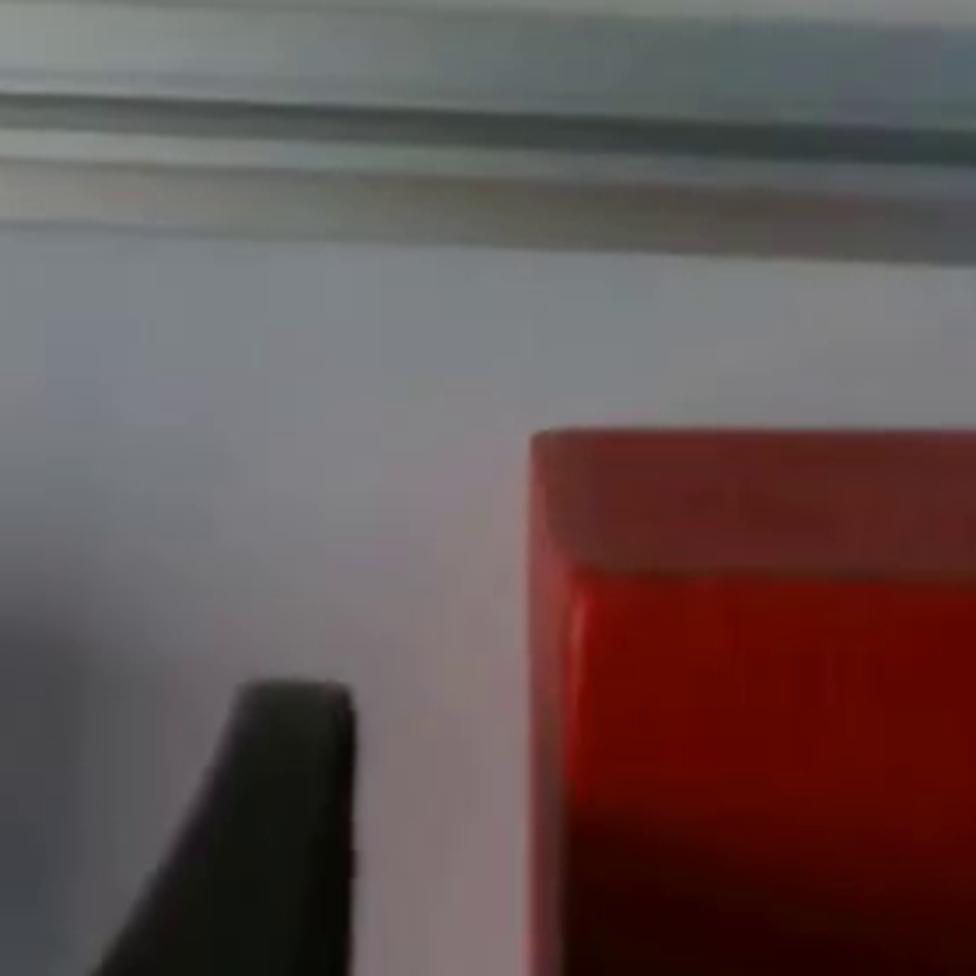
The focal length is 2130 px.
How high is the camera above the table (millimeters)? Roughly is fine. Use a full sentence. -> The camera is 151 mm above the table.
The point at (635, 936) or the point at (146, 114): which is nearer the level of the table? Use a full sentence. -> The one that's lower is the point at (146, 114).
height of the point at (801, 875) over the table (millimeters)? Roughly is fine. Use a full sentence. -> The point at (801, 875) is 48 mm above the table.
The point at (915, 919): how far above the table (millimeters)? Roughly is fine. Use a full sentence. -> Relative to the table, the height of the point at (915, 919) is 48 mm.
